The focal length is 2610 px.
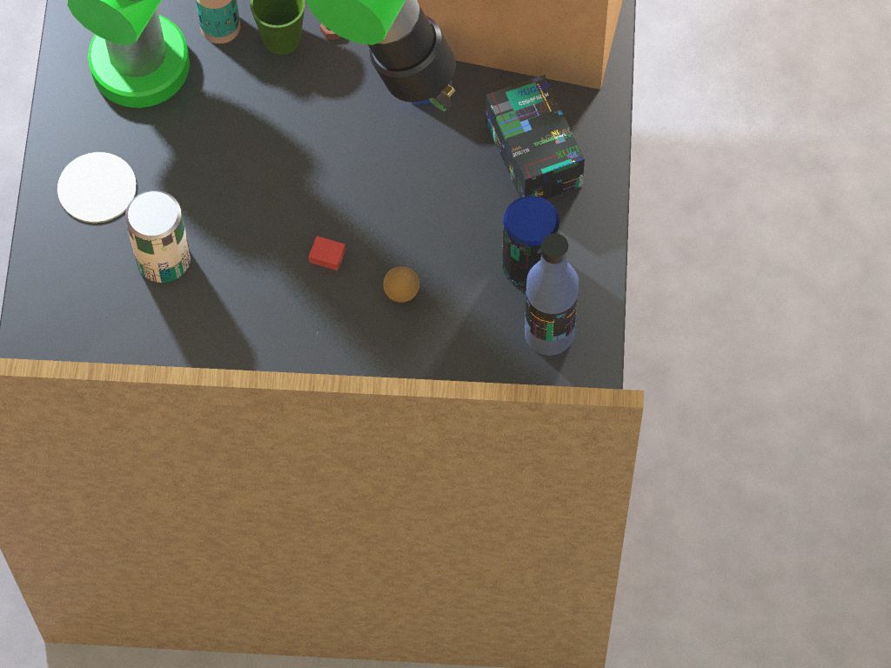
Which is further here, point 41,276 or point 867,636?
point 867,636

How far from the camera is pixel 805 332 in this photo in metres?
3.79

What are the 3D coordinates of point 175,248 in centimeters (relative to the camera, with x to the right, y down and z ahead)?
(-32.0, -10.2, 309.7)

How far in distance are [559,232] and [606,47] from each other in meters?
0.24

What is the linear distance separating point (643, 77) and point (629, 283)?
0.35 metres

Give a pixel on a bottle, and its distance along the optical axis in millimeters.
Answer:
[552, 298], 2986 millimeters

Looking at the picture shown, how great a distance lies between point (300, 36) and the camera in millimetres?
3291

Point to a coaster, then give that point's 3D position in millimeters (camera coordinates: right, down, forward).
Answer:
(97, 187), at (-429, -181, 3216)

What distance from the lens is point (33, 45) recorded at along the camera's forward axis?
4.01 metres

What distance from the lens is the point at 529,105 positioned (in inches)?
125.33

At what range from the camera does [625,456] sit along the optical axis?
287.1 cm

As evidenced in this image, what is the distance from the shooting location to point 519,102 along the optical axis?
318.6 cm

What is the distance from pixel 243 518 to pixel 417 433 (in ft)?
1.19

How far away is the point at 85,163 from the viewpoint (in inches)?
127.17

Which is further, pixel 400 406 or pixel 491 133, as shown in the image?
pixel 491 133

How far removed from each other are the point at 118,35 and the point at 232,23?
20.2 cm

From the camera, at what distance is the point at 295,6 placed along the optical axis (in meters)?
3.27

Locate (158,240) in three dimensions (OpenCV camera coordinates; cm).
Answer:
(-33.6, -11.0, 306.0)

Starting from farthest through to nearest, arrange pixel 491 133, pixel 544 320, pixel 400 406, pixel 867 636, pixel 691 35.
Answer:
pixel 691 35 → pixel 867 636 → pixel 491 133 → pixel 544 320 → pixel 400 406
